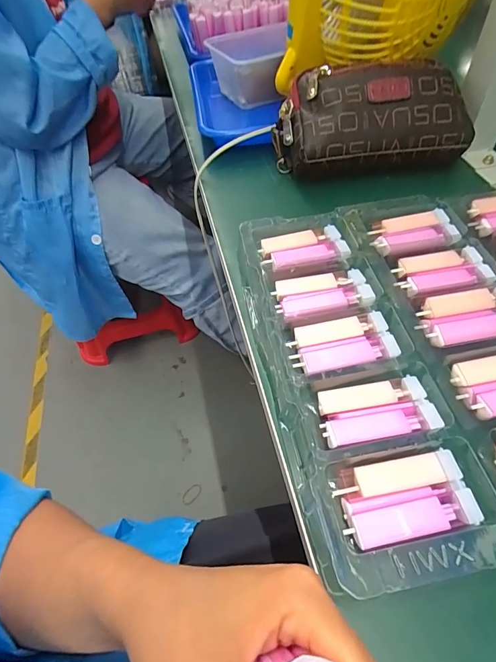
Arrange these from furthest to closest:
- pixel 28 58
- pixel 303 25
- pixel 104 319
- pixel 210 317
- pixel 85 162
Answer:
pixel 104 319
pixel 210 317
pixel 85 162
pixel 28 58
pixel 303 25

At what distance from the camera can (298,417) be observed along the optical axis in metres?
0.24

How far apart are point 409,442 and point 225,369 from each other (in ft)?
3.21

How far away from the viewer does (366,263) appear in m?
0.32

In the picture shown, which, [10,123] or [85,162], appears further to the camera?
[85,162]

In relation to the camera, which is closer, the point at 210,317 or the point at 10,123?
the point at 10,123

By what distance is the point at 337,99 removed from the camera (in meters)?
0.38

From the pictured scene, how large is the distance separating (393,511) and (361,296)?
155 mm

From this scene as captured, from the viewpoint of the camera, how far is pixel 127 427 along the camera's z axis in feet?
4.00

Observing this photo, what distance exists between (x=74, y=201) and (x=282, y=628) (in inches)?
31.20

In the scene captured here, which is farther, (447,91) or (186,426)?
(186,426)

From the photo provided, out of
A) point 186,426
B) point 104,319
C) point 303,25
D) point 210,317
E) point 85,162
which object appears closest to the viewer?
point 303,25

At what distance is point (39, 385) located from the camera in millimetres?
1220

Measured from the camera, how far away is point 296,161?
40.0 cm

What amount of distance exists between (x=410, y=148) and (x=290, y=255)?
191 mm

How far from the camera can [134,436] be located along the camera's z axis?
3.981ft

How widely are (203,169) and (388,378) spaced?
12.50 inches

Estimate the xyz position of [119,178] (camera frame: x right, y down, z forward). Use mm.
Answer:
(-291, -347, 878)

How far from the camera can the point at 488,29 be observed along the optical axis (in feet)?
1.19

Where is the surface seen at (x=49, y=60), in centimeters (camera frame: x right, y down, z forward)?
(-31.0, -42.3, 60.4)

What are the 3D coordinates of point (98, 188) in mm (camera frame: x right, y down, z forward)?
(-339, -323, 875)

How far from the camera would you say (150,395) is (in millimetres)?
1199

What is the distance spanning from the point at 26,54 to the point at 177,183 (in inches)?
18.26
